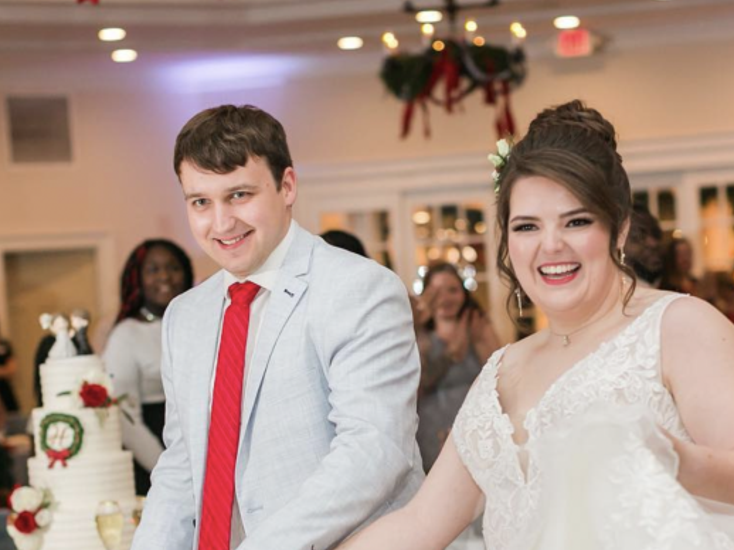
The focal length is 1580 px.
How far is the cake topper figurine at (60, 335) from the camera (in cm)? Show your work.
Edges: (52, 314), (62, 358)
Physical span ≈ 12.4 cm
Apparent span = sqrt((62 - 52)^2 + (358 - 314)^2) = 45 px
Depth = focal length * physical span / apparent span = 1580 * 12.4 / 45 = 435.4 cm
